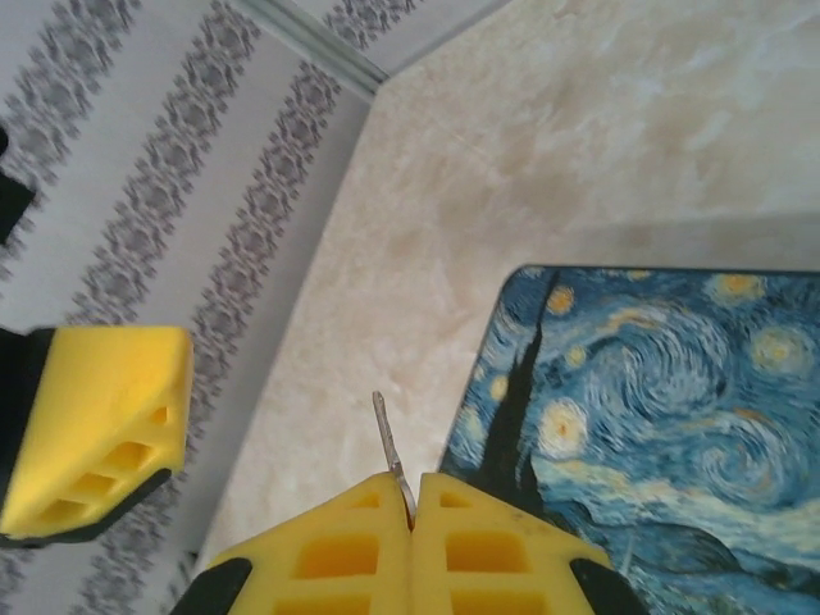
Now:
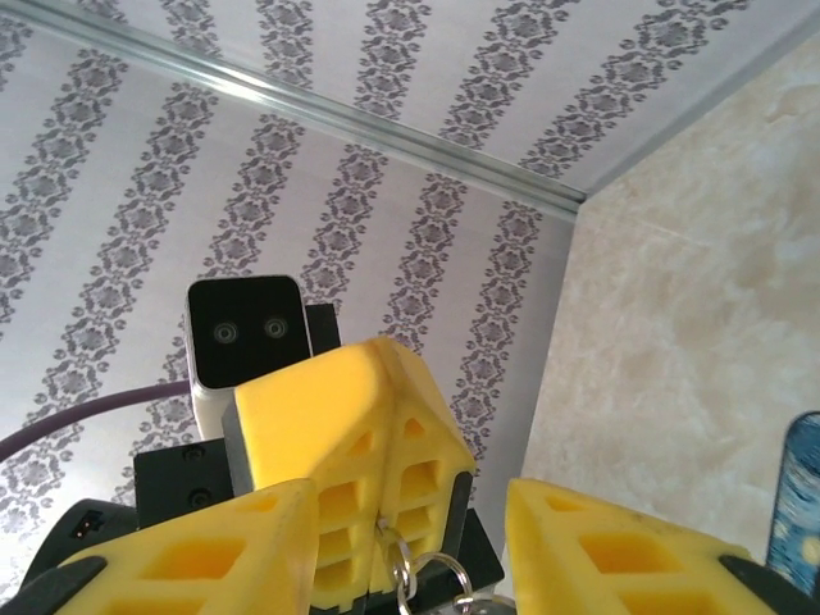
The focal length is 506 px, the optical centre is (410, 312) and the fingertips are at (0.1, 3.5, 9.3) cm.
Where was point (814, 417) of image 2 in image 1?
[527, 269]
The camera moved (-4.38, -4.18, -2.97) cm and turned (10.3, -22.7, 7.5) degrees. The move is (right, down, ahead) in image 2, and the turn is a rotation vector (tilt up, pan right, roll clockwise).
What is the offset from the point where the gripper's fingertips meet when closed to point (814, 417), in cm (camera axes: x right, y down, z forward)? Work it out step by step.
In image 1: (527, 269)
Lens distortion: small
Without the rotation = (527, 269) rotated by (-10.3, 22.7, -7.5) degrees = (771, 329)
Shift in y = 329 - 417 = -88 px
Pixels from centre = 329 - 312 = 17 px
Depth = (focal length * move down - pixels from centre * move ahead) / shift = (506 * (-4.18) - 17 * (-2.97)) / (-88) = (-2115.08 - (-50.49)) / (-88) = -2064.59 / (-88) = 23.5 cm
Right of the camera ≈ 19.0 cm
Down from the camera ≈ 4.9 cm
Offset = (right, down, depth) - fingertips = (19.0, 4.9, 23.5) - (0.1, 3.5, 9.3) = (18.9, 1.4, 14.2) cm
If I closed now, would that point be between the fingertips? no
